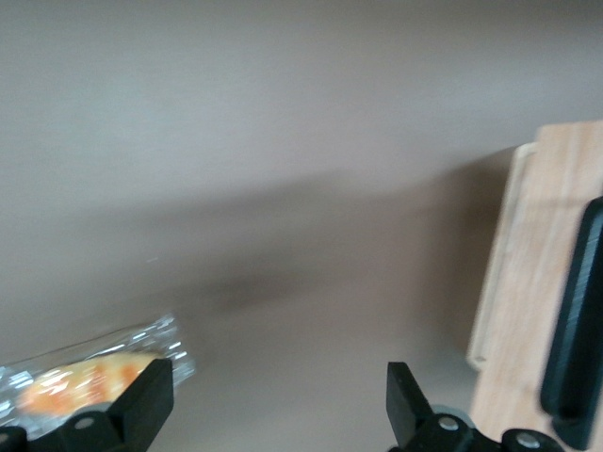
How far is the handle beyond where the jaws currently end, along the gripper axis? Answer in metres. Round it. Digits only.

0.13

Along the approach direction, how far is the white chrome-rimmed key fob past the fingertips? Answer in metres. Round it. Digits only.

Not in the image.

